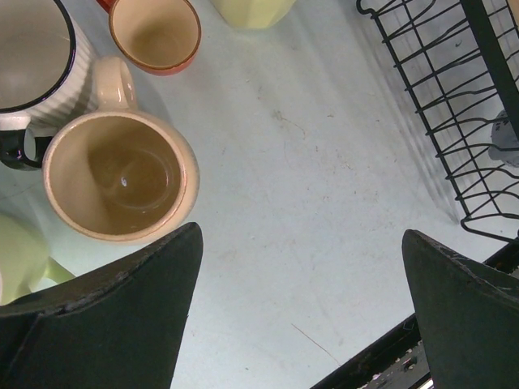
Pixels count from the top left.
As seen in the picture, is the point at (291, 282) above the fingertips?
No
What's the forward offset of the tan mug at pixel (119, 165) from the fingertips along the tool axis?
5.1 in
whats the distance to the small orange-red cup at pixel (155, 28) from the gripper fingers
10.0 in
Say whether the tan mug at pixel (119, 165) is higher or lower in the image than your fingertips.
Higher
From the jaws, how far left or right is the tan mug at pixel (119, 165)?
Left by 6.2 in
